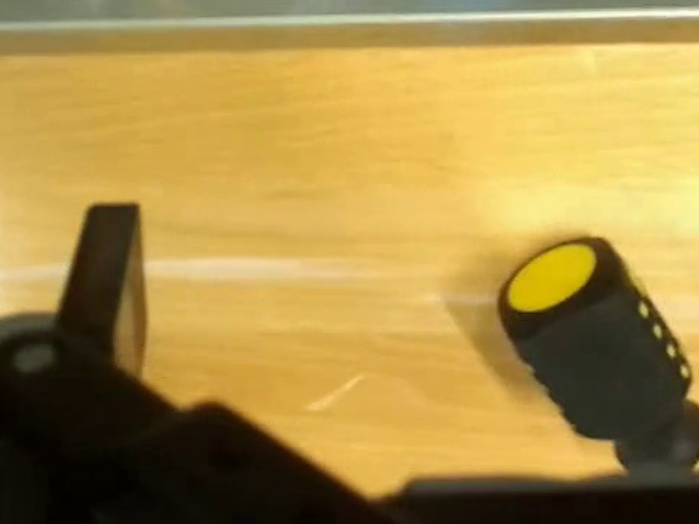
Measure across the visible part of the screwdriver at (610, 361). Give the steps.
Physical size ≈ 3.6 cm
Edge pixels: (554, 401), (666, 323)
Size in pixels = √((666 - 554)² + (401 - 323)²) = 136 px
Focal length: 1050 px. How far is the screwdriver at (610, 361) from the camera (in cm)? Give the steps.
Distance from the camera = focal length × physical size / size in pixels = 1050 × 3.6 / 136 = 27.8 cm
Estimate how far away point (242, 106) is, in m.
0.264
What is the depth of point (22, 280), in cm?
28.8
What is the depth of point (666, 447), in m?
0.289
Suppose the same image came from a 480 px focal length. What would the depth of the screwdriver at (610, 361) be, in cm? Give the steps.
Distance from the camera = focal length × physical size / size in pixels = 480 × 3.6 / 136 = 12.7 cm
